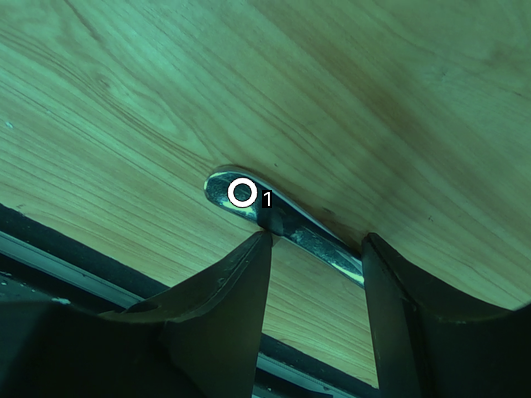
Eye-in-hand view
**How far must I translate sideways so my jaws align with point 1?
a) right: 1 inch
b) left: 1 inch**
b

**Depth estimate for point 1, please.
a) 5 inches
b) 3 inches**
a

